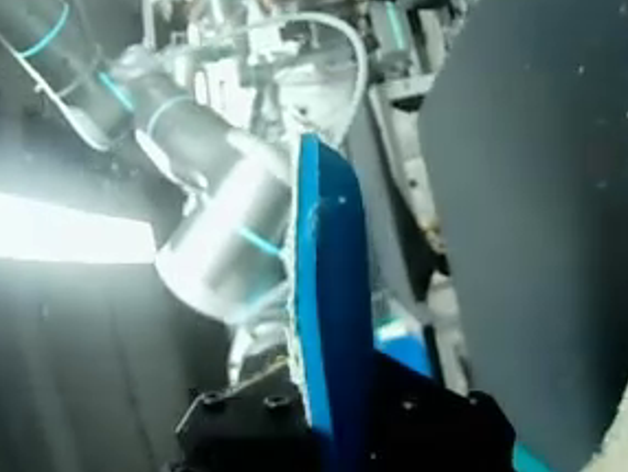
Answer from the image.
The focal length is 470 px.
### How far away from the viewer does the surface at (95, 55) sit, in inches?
Approx. 21.6 in.

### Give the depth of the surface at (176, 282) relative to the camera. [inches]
Approx. 17.1 in.

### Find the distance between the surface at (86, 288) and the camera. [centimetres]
Approx. 355.7 cm.

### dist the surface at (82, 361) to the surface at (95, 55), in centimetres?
Approx. 340.6 cm.

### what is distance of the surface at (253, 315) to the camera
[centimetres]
Approx. 44.1 cm.

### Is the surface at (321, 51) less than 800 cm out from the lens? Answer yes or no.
Yes.

